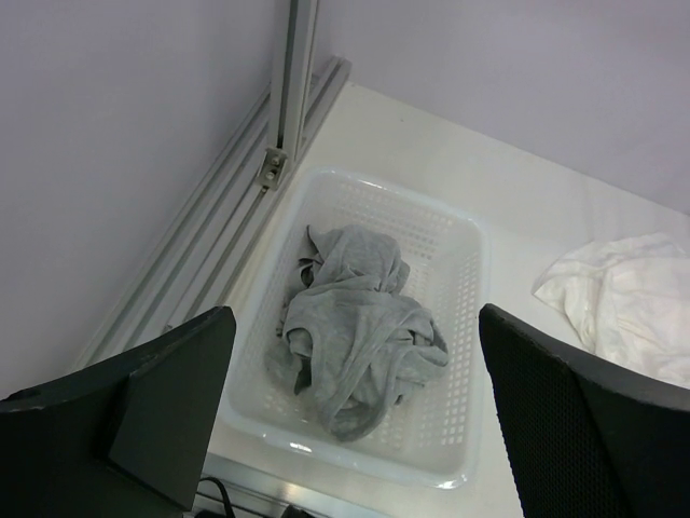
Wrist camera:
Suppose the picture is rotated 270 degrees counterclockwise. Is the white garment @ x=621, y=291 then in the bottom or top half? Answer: Bottom
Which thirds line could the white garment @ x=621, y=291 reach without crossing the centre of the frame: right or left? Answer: Right
